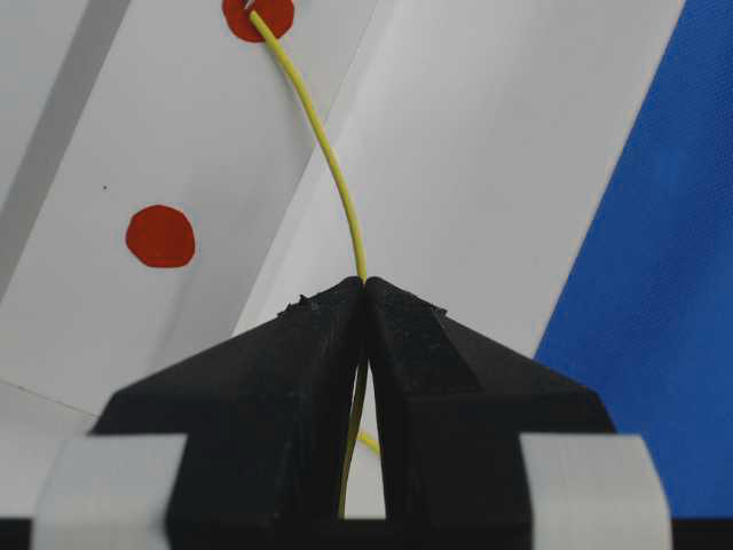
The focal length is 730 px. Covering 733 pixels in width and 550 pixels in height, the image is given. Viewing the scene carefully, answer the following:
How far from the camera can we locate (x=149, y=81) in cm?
17.6

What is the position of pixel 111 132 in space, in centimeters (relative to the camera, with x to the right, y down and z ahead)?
(-5.8, -3.3, 17.6)

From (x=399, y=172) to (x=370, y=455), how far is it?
8.2 cm

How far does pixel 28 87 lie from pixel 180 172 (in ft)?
0.15

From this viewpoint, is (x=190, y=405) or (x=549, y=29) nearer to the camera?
(x=190, y=405)

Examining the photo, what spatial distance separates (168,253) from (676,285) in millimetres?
159

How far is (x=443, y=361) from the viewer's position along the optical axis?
3.72 inches

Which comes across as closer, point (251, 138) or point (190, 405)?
point (190, 405)

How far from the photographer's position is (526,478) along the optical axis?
66 mm

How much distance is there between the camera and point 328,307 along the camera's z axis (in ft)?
0.42

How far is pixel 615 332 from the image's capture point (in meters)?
0.23

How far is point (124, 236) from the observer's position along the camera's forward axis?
0.587 ft

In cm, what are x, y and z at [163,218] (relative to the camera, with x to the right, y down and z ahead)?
(-4.7, -1.3, 18.0)

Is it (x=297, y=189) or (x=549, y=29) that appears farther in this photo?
(x=549, y=29)

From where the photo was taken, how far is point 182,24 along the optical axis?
0.18 m

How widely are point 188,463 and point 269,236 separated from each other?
4.77 inches

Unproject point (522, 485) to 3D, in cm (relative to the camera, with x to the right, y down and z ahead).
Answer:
(1.5, 1.9, 6.6)

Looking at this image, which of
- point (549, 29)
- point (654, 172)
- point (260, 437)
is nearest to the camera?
point (260, 437)

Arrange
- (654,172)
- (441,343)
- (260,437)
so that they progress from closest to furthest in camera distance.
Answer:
1. (260,437)
2. (441,343)
3. (654,172)

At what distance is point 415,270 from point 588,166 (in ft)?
0.20

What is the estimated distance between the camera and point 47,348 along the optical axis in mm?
178

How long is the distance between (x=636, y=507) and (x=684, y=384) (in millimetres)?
193

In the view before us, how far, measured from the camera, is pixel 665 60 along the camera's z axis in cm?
22.8
